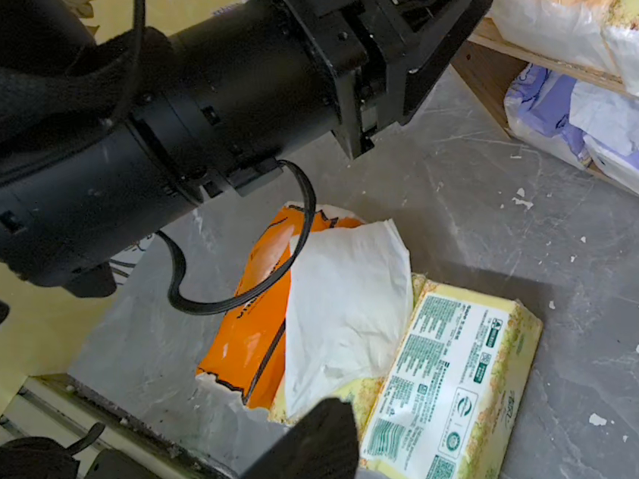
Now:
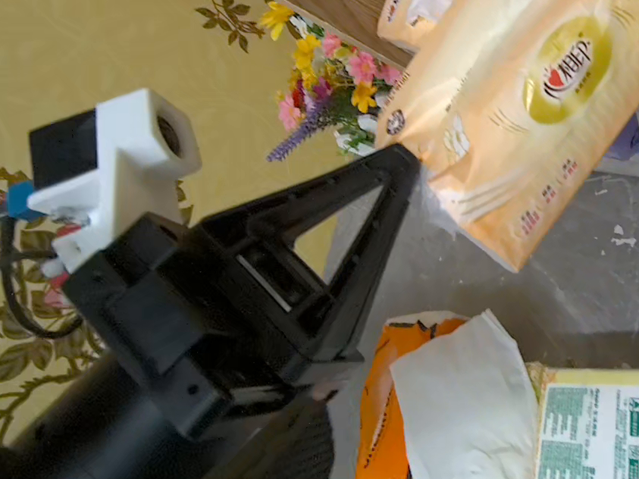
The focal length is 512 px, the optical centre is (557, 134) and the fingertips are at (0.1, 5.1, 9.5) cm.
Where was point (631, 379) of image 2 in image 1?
[500, 304]
